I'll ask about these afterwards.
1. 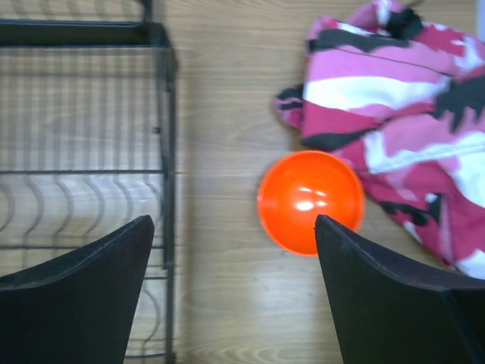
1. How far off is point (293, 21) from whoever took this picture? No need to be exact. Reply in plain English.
The range from the camera to point (293, 21) is 15 inches.
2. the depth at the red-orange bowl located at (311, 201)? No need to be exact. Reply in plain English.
The red-orange bowl located at (311, 201) is at a depth of 14 inches.
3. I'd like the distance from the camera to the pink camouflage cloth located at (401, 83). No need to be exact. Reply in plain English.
The depth at the pink camouflage cloth located at (401, 83) is 12 inches.
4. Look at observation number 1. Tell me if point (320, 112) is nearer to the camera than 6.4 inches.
no
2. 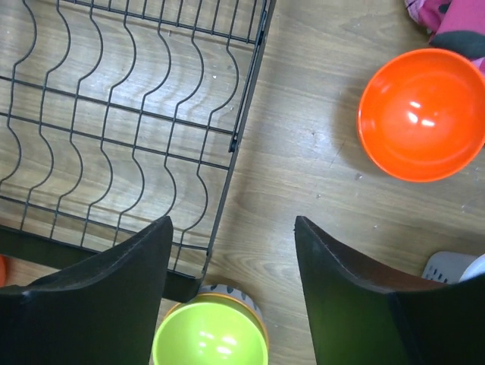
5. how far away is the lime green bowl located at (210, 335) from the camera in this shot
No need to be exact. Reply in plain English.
The estimated depth of the lime green bowl located at (210, 335) from the camera is 13 inches.
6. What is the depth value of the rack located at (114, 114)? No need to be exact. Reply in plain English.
By my estimate, the rack located at (114, 114) is 13 inches from the camera.
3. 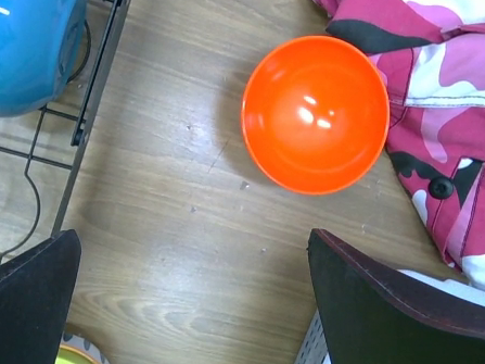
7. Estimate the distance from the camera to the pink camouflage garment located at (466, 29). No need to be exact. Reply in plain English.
The range from the camera to the pink camouflage garment located at (466, 29) is 12 inches.
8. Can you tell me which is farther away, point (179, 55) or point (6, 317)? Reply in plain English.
Of point (179, 55) and point (6, 317), the one sitting further away is point (179, 55).
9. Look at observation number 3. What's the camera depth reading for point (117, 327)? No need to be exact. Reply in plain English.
The distance between the lens and point (117, 327) is 14 inches.
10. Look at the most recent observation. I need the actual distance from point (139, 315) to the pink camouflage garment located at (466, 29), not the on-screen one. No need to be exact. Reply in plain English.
Measured point to point, point (139, 315) and the pink camouflage garment located at (466, 29) are 13 inches apart.
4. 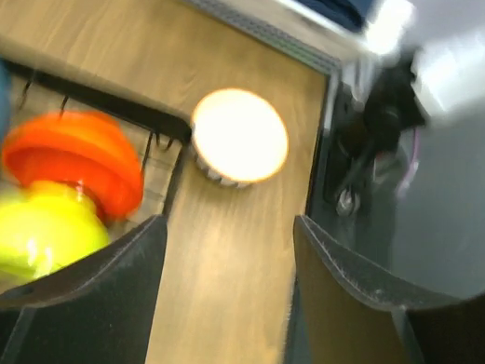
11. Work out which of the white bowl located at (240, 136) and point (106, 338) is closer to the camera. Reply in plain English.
Between the white bowl located at (240, 136) and point (106, 338), the one more in the foreground is point (106, 338).
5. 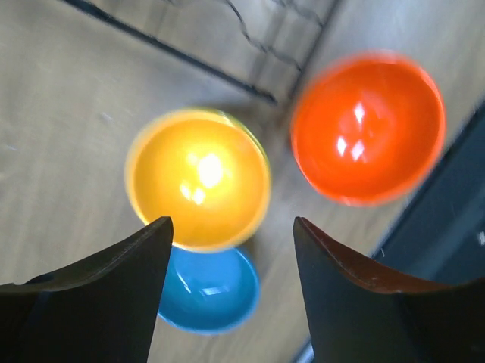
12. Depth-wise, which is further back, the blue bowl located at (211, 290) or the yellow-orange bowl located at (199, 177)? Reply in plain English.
Between the blue bowl located at (211, 290) and the yellow-orange bowl located at (199, 177), the greater distance from the camera belongs to the blue bowl.
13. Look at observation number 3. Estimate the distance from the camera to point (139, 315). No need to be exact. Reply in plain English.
Point (139, 315) is at a depth of 14 inches.
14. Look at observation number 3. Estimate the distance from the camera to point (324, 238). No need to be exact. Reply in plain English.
The distance from the camera to point (324, 238) comes out to 5 inches.
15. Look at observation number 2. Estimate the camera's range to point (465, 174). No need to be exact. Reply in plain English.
The image puts point (465, 174) at a depth of 12 inches.
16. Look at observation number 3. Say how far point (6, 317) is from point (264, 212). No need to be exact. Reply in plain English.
The real-world distance between point (6, 317) and point (264, 212) is approximately 11 inches.
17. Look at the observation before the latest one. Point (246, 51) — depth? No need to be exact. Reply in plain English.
Seen from the camera, point (246, 51) lies at a depth of 20 inches.
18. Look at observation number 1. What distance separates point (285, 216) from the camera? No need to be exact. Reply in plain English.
From where the picture was taken, point (285, 216) is about 13 inches away.
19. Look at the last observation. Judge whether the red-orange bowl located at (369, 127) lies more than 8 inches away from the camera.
yes
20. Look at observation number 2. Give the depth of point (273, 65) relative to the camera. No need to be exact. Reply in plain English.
Point (273, 65) has a depth from the camera of 12 inches.
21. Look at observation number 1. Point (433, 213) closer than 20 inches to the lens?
yes
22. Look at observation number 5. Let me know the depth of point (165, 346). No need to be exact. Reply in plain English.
Along the camera's viewing axis, point (165, 346) is 15 inches out.
